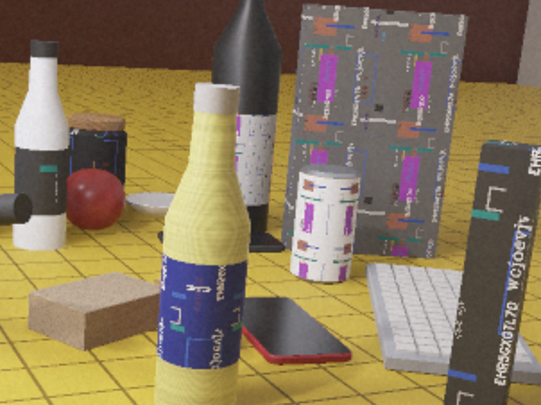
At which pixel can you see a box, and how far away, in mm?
(95, 310), 762 mm

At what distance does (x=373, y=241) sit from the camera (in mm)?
1163

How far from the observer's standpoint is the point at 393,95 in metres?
1.128

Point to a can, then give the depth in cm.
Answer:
[325, 223], 100.3 cm

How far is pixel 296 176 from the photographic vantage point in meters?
1.137

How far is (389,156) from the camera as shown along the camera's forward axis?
114.3 centimetres

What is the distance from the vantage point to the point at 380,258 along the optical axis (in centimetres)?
115.3

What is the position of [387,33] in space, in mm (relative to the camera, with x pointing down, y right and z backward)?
(-195, 135, -1113)

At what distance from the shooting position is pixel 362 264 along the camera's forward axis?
112.0cm

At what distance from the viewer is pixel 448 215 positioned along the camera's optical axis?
1.453 m

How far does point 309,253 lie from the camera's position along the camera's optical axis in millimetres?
1013

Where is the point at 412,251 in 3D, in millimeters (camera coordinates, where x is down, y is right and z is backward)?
(61, 176, -1170)
